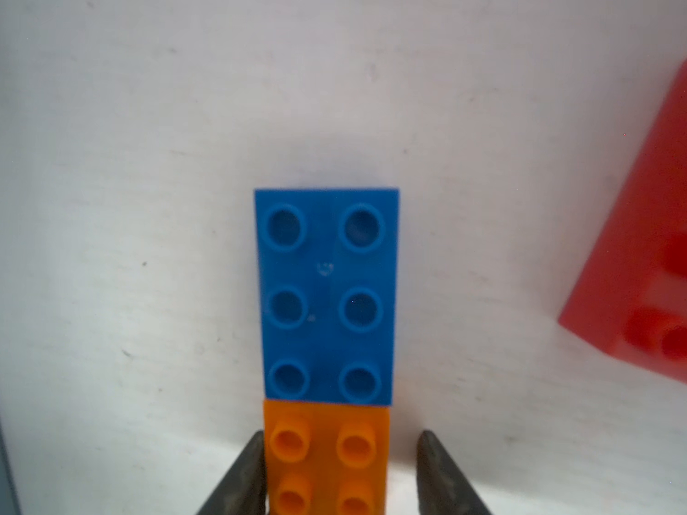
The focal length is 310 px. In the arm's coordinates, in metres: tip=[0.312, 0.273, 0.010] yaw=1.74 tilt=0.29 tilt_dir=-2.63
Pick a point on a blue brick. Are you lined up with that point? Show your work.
Blue brick: pixel (326, 295)
Where the gripper would land: (340, 449)
Error right in the image ≈ -0.001 m
Error up in the image ≈ 0.051 m
Image right, in the arm's axes = (cos(yaw), sin(yaw)) = (cos(1.74), sin(1.74)) = (-0.168, 0.986)
Image up, in the arm's axes = (-sin(yaw), cos(yaw)) = (-0.986, -0.168)
Move = error right × image right + error up × image up = -0.001 × (-0.168, 0.986) + 0.051 × (-0.986, -0.168) = (-0.050, -0.010) m
New position = tip + move = (0.312, 0.273) + (-0.050, -0.010) = (0.262, 0.263) m
Distance to move = √((-0.050)² + (-0.010)²) = 0.051 m
Lined up (within 0.02 m)? 0.051 ≥ 0.02, so no
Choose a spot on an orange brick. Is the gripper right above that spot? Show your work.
Orange brick: pixel (326, 471)
Where the gripper would land: (340, 449)
Error right in the image ≈ -0.002 m
Error up in the image ≈ 0.008 m (as if seen from straight overhead; perspective puts the point's pixel below the landing spot)
Image right, in the arm's axes = (cos(yaw), sin(yaw)) = (cos(1.74), sin(1.74)) = (-0.168, 0.986)
Image up, in the arm's axes = (-sin(yaw), cos(yaw)) = (-0.986, -0.168)
Move = error right × image right + error up × image up = -0.002 × (-0.168, 0.986) + 0.008 × (-0.986, -0.168) = (-0.008, -0.003) m
New position = tip + move = (0.312, 0.273) + (-0.008, -0.003) = (0.304, 0.270) m
Distance to move = √((-0.008)² + (-0.003)²) = 0.009 m
Lined up (within 0.02 m)? 0.009 < 0.02, so yes
